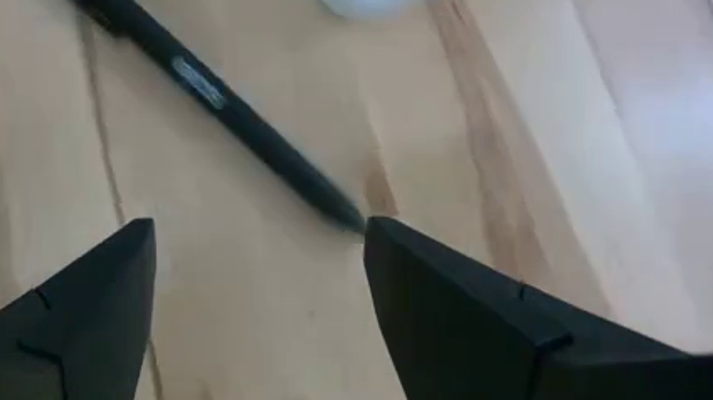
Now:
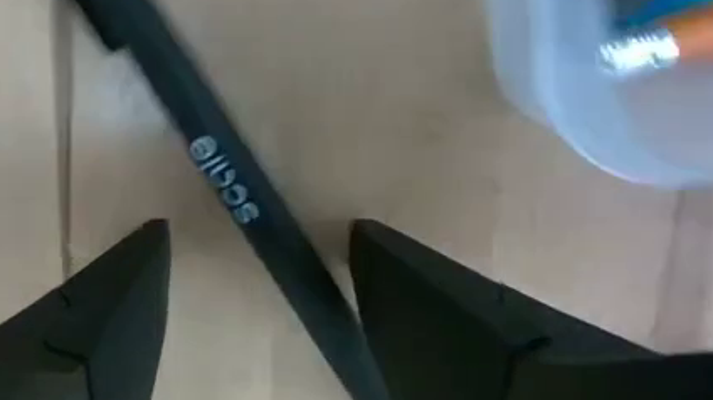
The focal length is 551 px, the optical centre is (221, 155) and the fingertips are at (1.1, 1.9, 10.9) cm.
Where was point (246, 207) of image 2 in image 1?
[217, 96]
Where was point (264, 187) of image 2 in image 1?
[224, 87]
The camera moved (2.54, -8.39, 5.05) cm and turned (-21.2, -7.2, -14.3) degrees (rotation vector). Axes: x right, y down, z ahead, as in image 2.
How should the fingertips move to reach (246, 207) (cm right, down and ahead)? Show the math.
Match in image 1: (217, 96)
Lens distortion: small
With the camera's turn undone = (217, 96) rotated by (21.2, 7.2, 14.3) degrees = (335, -119)
Shift in y = -119 − 207 = -326 px
Pixels from centre = -119 − 155 = -274 px
Depth = (focal length × move down − pixels from centre × move ahead) / shift = (551 × (-8.39) − (-274) × 5.05) / (-326) = (-4622.89 − (-1383.7)) / (-326) = -3239.19 / (-326) = 9.9 cm
Right of the camera = (x − centre x) × depth / focal length = (246 − 221) × 9.9 / 551 = 0.4 cm
Down from the camera = (y − centre y) × depth / focal length = (207 − 155) × 9.9 / 551 = 0.9 cm
Offset = (right, down, depth) − fingertips = (0.4, 0.9, 9.9) − (1.1, 1.9, 10.9) = (-0.7, -1.0, -1.0) cm
Between the fingers? maybe
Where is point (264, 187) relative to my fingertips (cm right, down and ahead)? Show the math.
Match in image 1: (224, 87)
Lens distortion: small
With the camera's turn undone = (224, 87) rotated by (21.2, 7.2, 14.3) degrees = (346, -128)
Shift in y = -128 − 187 = -315 px
Pixels from centre = -128 − 155 = -283 px
Depth = (focal length × move down − pixels from centre × move ahead) / shift = (551 × (-8.39) − (-283) × 5.05) / (-315) = (-4622.89 − (-1429.15)) / (-315) = -3193.74 / (-315) = 10.1 cm
Right of the camera = (x − centre x) × depth / focal length = (264 − 221) × 10.1 / 551 = 0.8 cm
Down from the camera = (y − centre y) × depth / focal length = (187 − 155) × 10.1 / 551 = 0.6 cm
Offset = (right, down, depth) − fingertips = (0.8, 0.6, 10.1) − (1.1, 1.9, 10.9) = (-0.3, -1.3, -0.8) cm
Between the fingers? maybe
